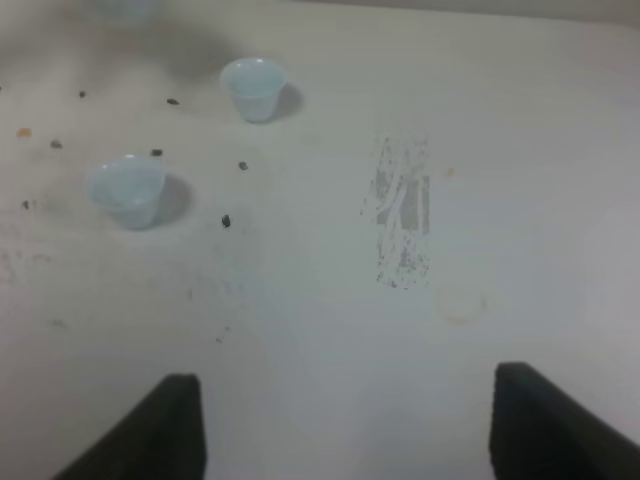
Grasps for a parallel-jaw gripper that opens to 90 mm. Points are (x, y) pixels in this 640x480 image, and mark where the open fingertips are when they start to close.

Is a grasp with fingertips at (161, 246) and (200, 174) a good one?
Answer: No

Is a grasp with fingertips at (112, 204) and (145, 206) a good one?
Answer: No

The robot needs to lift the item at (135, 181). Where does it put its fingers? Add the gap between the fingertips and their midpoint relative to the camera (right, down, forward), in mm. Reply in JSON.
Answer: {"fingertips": [[82, 205], [178, 192]], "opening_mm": 78, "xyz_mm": [-160, -20, 427]}

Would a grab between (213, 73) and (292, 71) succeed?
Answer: No

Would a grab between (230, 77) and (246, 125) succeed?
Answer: Yes

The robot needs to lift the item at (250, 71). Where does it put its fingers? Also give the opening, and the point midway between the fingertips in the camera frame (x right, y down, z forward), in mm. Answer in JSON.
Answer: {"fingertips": [[212, 99], [295, 97]], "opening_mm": 87, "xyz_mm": [-69, -131, 527]}

